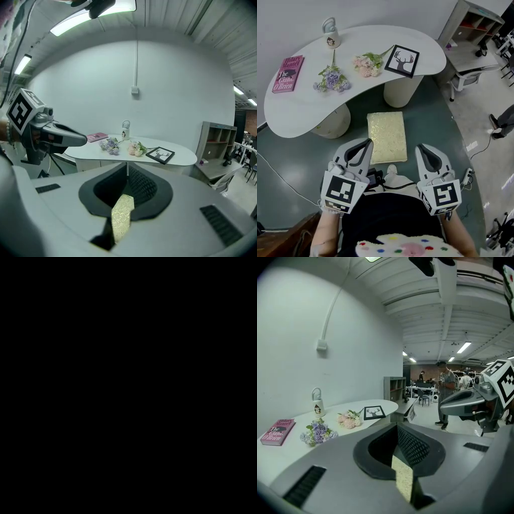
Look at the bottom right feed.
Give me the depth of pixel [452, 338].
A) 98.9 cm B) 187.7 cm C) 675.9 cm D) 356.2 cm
B

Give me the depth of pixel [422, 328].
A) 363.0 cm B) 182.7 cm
B

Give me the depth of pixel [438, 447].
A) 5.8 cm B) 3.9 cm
B

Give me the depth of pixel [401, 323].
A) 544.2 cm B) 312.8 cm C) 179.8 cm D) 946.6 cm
C

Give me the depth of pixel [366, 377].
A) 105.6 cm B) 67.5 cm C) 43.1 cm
A

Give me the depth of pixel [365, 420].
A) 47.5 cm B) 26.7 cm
A

